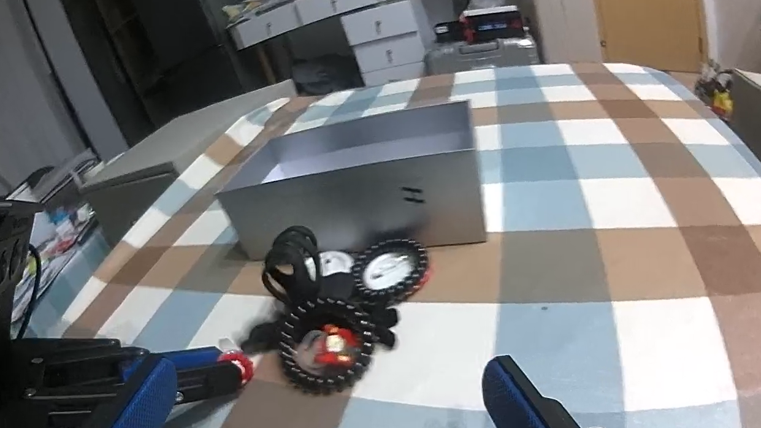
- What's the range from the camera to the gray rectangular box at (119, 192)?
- 63.4 cm
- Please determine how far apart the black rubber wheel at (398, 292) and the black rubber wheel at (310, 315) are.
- 5.0 cm
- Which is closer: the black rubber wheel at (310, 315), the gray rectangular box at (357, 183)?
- The black rubber wheel
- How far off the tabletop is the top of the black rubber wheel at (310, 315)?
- 2.3 cm
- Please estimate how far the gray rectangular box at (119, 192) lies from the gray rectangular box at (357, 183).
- 59.0 cm
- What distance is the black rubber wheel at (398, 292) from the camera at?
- 20.6 cm
